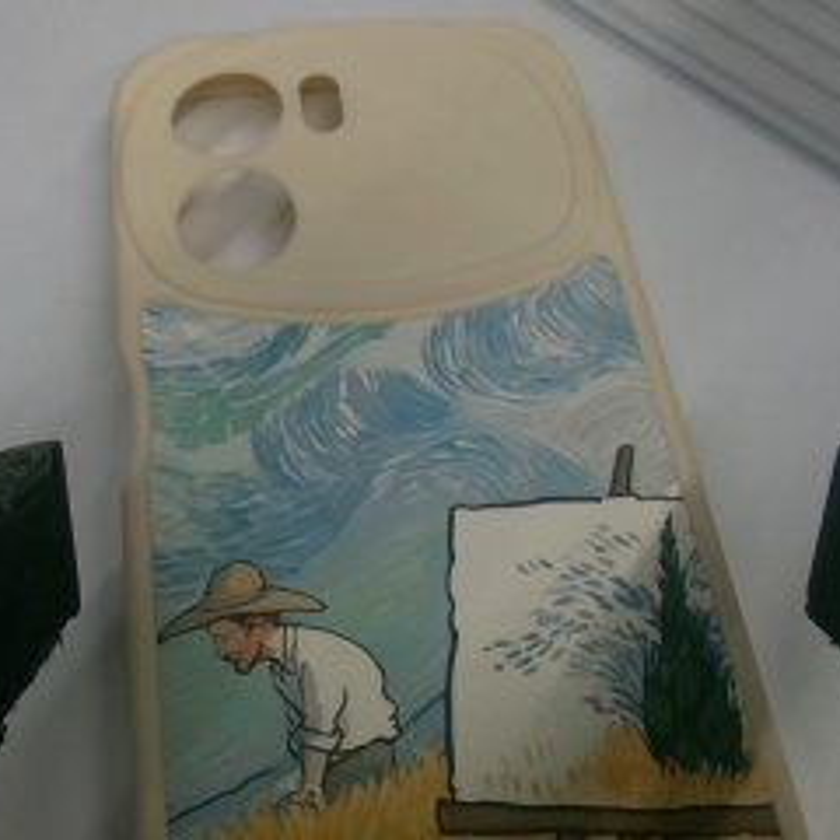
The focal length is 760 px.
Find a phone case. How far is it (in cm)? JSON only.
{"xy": [439, 649], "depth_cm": 9.7}
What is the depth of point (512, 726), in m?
0.094
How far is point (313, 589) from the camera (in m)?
0.099
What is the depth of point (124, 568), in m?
0.111
